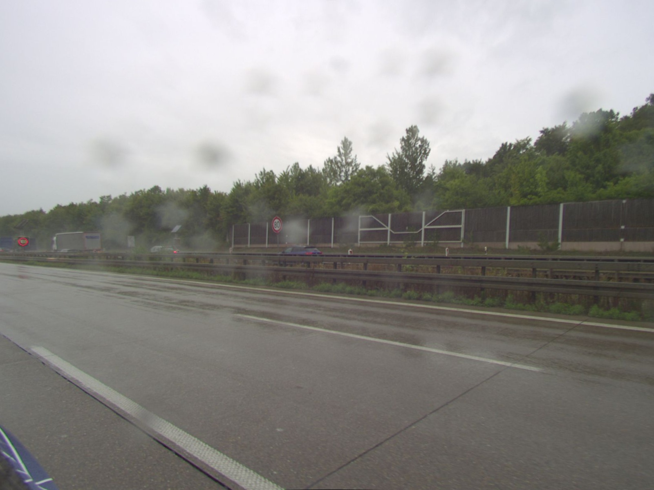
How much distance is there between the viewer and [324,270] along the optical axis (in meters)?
14.1

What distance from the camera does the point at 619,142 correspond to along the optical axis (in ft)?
118

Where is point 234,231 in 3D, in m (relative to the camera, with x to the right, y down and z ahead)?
(-13.87, -1.95, 60.96)

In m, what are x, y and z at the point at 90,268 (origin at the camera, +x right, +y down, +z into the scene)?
(-16.55, 1.58, 28.75)

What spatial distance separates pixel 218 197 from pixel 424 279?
2413 inches

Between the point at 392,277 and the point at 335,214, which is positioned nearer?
the point at 392,277

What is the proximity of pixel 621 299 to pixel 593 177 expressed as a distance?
33.2 meters

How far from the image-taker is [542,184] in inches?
1281

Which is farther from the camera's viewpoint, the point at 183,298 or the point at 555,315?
the point at 183,298

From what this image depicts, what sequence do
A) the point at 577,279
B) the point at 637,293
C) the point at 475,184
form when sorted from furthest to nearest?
the point at 475,184
the point at 577,279
the point at 637,293

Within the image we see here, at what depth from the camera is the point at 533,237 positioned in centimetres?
3269

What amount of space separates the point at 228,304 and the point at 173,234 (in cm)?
6673

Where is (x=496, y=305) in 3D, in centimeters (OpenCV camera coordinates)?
(409, 142, 978)

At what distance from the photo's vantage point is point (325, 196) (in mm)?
60071

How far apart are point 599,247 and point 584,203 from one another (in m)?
3.30

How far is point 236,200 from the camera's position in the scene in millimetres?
61500

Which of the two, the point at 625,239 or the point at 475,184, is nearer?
the point at 625,239

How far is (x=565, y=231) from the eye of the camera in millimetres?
31110

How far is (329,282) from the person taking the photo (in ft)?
48.4

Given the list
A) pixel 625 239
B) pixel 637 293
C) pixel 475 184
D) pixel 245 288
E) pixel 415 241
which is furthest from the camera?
pixel 415 241

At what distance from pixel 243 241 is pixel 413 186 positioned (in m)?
25.9

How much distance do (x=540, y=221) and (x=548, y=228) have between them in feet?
2.81

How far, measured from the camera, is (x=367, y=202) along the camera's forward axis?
47.2m
